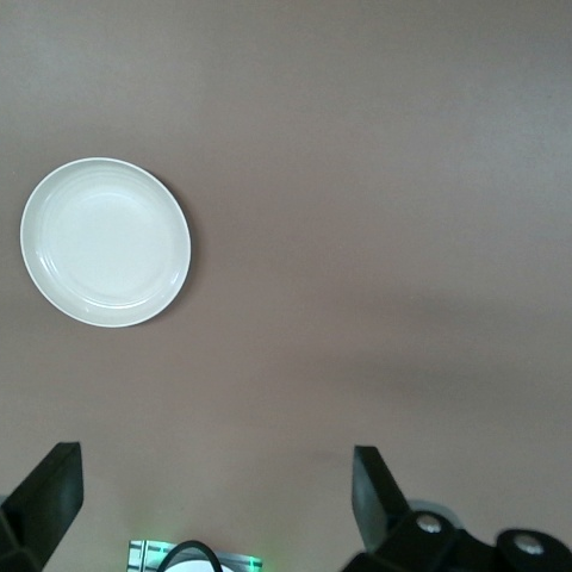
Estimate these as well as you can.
Is the gripper to the left of the plate at (x=104, y=229) in the image?
(1) Yes
(2) No
Answer: (2) No
how much further does the gripper need to advance to be level with the plate at (x=104, y=229)
(1) 15.6 in
(2) 33.7 in
(3) 23.0 in
(4) 49.4 in
Answer: (1) 15.6 in
What vertical offset, in the gripper frame, lies between the plate at (x=104, y=229) and the gripper's approach axis?
(1) 3.3 in down
(2) 3.3 in up
Answer: (2) 3.3 in up
